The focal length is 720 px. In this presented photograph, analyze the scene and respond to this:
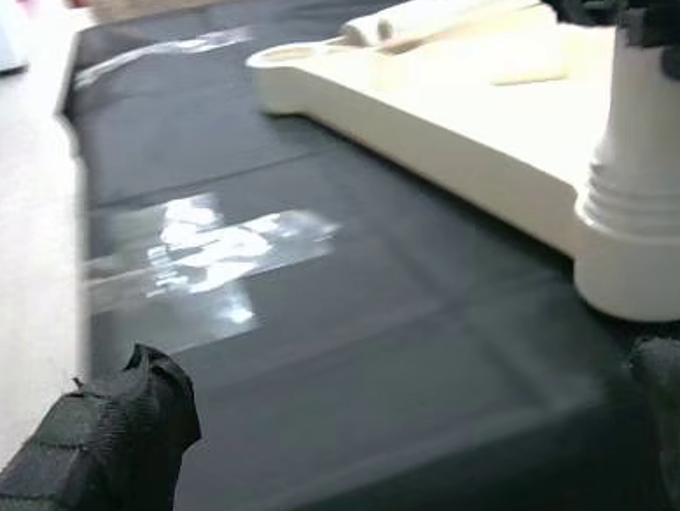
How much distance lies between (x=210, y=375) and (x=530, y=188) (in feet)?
0.527

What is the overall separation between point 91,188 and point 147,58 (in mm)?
307

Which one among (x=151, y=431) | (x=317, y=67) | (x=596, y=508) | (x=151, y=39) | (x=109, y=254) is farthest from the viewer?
(x=151, y=39)

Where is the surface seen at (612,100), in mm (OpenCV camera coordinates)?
(93, -52, 243)

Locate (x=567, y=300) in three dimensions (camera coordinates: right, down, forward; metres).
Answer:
(0.095, 0.019, 0.292)

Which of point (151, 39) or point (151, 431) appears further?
point (151, 39)

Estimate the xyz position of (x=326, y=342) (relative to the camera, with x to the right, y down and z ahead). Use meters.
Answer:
(-0.006, 0.036, 0.291)

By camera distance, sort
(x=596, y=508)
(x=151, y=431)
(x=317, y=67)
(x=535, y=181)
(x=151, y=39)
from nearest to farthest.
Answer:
(x=151, y=431) < (x=596, y=508) < (x=535, y=181) < (x=317, y=67) < (x=151, y=39)

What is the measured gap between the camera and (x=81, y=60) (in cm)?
78.0

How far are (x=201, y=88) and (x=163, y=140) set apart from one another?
0.116m

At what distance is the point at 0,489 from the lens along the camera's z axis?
0.070m

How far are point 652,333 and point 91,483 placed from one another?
24.3 centimetres

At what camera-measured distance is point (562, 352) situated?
264 mm

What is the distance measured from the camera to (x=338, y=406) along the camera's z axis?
0.256m

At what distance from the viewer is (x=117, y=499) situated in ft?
0.248

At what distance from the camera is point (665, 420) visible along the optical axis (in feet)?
0.312

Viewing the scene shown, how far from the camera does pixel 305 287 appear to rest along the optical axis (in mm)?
330

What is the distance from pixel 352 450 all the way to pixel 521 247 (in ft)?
0.476

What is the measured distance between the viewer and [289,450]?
0.791 ft

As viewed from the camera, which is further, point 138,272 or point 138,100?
point 138,100

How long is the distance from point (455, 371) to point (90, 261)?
216 millimetres

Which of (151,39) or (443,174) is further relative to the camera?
(151,39)

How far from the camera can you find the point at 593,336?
0.269 meters
